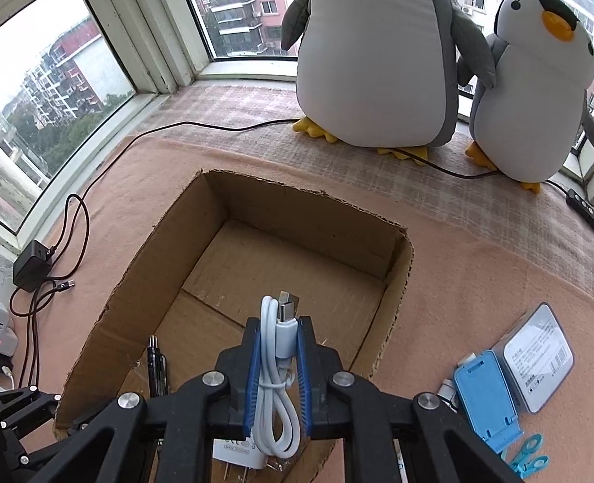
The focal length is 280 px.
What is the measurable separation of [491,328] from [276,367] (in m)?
0.179

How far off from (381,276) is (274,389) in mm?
122

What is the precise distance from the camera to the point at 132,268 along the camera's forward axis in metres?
0.174

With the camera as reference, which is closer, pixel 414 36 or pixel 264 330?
pixel 264 330

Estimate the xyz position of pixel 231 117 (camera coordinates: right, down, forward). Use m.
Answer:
(-0.090, -0.176, 0.357)

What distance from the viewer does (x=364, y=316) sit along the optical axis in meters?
0.192

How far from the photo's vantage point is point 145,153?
0.349 m

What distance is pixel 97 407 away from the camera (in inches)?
6.11

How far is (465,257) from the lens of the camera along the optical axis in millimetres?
208

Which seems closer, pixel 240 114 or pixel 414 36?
pixel 414 36

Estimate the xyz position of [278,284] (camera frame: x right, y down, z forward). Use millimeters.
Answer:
(-15, 33, 215)

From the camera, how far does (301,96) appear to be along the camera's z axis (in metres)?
0.271

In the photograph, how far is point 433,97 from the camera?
0.682 feet

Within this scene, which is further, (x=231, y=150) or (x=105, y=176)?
(x=105, y=176)

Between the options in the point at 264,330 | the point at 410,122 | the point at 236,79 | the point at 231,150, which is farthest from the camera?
the point at 236,79

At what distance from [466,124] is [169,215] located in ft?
1.186

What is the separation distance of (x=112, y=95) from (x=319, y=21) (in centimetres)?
41.7

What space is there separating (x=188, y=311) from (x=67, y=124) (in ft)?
1.376

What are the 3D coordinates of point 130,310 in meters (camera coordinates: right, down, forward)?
(-0.128, 0.052, 0.181)

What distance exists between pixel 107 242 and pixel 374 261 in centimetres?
29.2

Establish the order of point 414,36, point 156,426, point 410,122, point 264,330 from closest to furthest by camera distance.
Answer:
point 156,426 → point 264,330 → point 414,36 → point 410,122

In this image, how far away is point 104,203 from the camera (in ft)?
1.022

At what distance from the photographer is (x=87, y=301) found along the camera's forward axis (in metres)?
0.239
